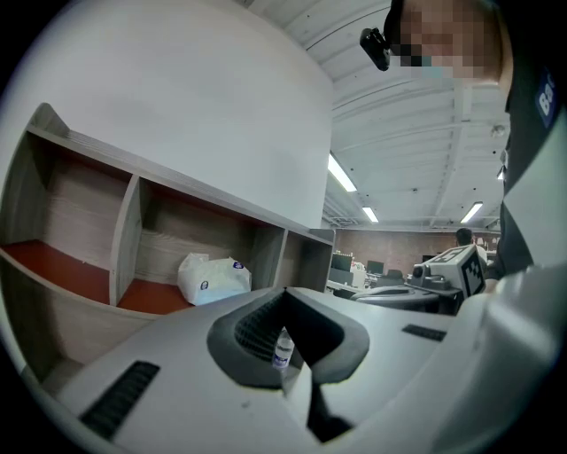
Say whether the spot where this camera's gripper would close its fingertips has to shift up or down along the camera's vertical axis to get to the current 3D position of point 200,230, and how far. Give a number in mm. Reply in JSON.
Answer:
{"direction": "up", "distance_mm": 39}

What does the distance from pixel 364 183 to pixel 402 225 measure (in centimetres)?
296.0

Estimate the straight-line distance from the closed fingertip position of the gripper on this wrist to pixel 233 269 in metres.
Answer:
0.230

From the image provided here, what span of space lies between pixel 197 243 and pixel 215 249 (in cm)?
5.2

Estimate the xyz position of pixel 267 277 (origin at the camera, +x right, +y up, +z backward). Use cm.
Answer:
(-4.0, -13.0, -31.5)

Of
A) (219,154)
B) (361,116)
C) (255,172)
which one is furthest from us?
(361,116)

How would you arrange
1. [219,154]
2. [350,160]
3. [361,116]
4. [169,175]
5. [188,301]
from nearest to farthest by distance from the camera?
[188,301] < [169,175] < [219,154] < [361,116] < [350,160]

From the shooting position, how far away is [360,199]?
3372 mm

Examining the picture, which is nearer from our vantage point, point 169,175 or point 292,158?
point 169,175

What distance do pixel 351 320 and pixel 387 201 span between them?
13.475 ft

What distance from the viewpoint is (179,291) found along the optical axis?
24.1cm

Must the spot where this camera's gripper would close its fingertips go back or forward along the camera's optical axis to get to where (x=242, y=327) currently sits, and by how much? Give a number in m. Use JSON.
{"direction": "back", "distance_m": 0.054}

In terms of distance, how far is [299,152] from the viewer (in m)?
0.547

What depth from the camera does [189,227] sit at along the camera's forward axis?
0.288 meters

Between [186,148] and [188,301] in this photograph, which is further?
[186,148]

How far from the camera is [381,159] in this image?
1822 millimetres

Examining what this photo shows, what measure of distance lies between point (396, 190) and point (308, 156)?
10.125 ft

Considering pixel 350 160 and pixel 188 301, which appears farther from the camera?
pixel 350 160

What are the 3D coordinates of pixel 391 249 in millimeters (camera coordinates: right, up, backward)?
(3995, -906, -4172)

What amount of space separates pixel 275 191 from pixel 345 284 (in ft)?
8.010

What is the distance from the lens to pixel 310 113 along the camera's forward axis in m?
0.610

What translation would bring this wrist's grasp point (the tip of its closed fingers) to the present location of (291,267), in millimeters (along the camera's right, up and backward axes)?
(24, -116, -415)

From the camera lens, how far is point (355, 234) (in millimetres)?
5160

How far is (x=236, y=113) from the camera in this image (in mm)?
343

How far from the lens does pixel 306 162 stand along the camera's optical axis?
0.582 metres

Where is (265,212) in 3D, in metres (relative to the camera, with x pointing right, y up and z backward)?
(-0.061, 0.043, -0.431)

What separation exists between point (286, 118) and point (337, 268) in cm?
258.9
